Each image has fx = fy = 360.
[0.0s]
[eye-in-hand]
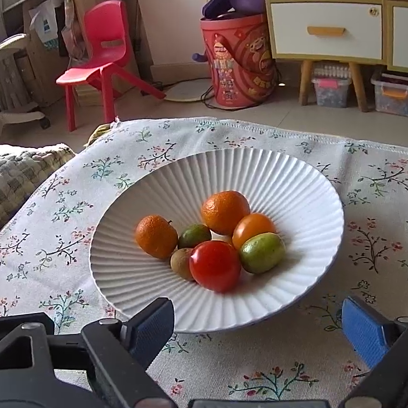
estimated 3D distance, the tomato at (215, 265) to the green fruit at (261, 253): 3.4 cm
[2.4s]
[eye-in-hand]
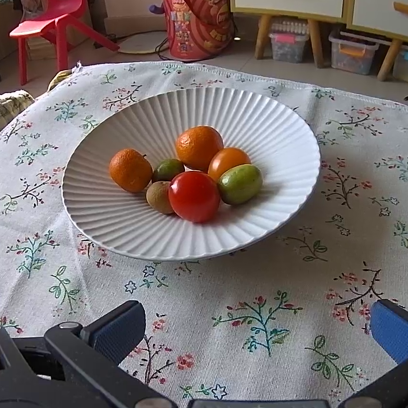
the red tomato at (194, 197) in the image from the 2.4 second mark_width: 3.9 cm
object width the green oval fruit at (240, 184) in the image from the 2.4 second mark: 3.3 cm
